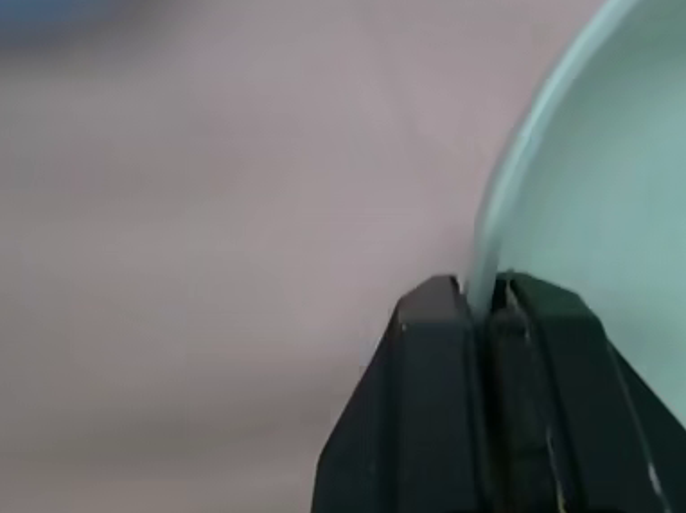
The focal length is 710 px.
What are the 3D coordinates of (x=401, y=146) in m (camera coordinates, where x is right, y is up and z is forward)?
(0.024, 0.046, 0.292)

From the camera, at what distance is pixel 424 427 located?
0.212ft

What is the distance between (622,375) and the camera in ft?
0.227

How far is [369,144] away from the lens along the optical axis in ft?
0.937

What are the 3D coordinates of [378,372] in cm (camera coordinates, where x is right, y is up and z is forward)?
(0.4, -1.2, 7.3)

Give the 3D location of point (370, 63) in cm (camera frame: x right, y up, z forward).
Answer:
(1.3, 8.6, 31.3)

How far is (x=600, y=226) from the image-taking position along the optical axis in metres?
0.110

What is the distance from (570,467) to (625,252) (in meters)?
0.060

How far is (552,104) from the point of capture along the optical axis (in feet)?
0.289

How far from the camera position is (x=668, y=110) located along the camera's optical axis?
0.108 m

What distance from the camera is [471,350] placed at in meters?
0.071

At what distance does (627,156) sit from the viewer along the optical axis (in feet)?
0.355

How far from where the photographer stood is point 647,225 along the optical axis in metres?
0.112

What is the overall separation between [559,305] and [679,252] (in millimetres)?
49

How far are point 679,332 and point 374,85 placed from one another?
8.35 inches
